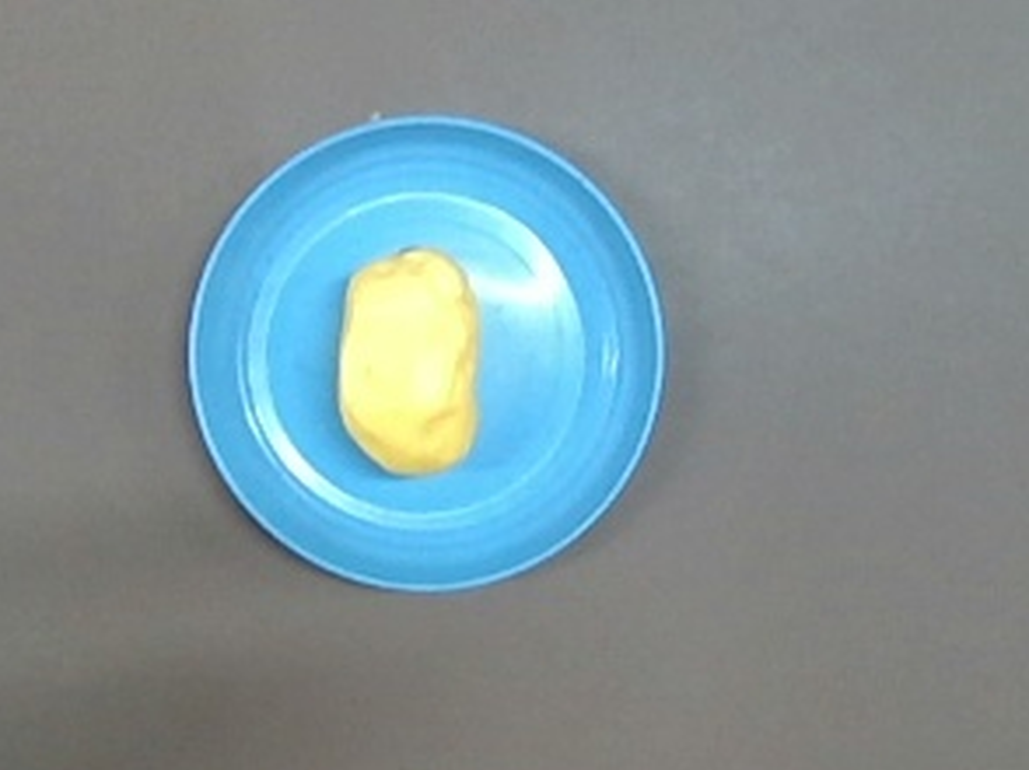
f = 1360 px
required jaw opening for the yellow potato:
54 mm
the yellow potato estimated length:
90 mm
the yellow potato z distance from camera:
537 mm
